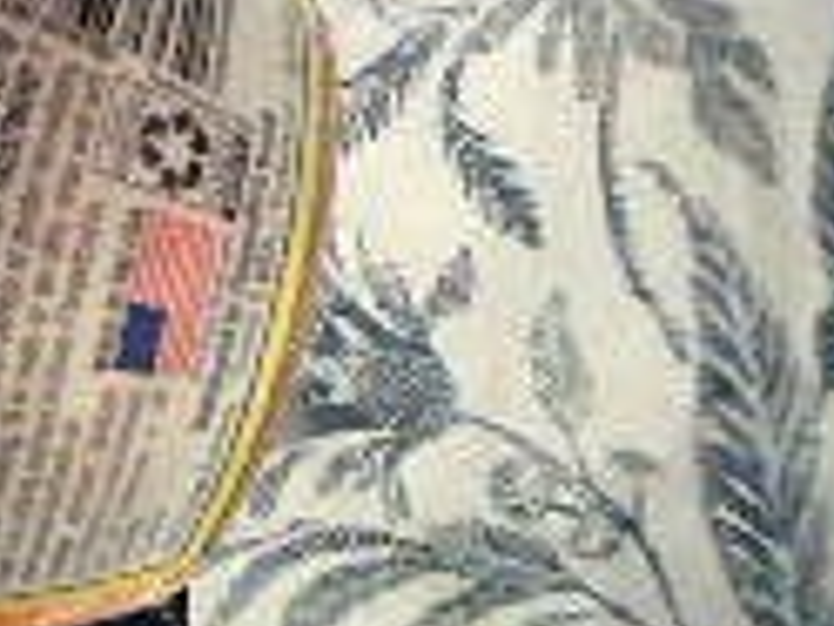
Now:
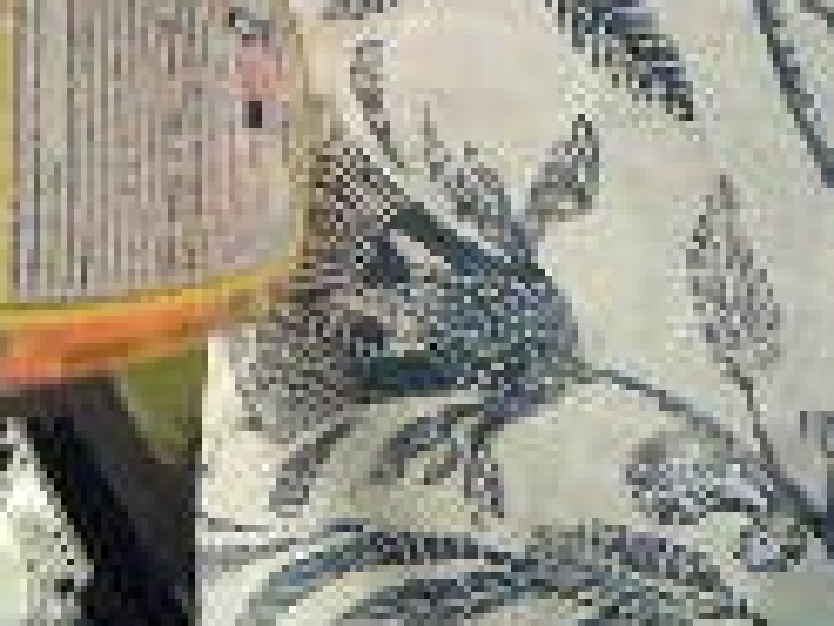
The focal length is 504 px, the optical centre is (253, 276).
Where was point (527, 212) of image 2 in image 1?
[426, 308]
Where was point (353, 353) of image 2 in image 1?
[306, 401]
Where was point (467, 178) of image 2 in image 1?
[386, 283]
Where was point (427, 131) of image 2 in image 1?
[360, 248]
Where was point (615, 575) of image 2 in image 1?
[486, 558]
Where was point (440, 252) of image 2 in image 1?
[366, 333]
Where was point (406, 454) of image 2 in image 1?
[342, 471]
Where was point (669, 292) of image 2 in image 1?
[516, 366]
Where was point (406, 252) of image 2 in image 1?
[344, 332]
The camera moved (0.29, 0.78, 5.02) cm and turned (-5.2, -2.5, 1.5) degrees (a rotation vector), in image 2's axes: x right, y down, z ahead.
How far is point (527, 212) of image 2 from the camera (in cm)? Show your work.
In image 1: (426, 308)
Lens distortion: too large to triangulate
Estimated depth ~ 9.2 cm
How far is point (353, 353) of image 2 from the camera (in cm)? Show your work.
In image 1: (306, 401)
Lens distortion: small
With the camera's turn undone = (306, 401) rotated by (5.2, 2.5, -1.5) degrees = (330, 352)
Shift in x = 330 - 353 = -23 px
Pixels from centre = 330 - 253 = 77 px
Depth = (focal length * move right - pixels from centre * move ahead) / shift = (504 * 0.29 - 77 * 5.02) / (-23) = (146.16 - 386.54) / (-23) = -240.38 / (-23) = 10.5 cm
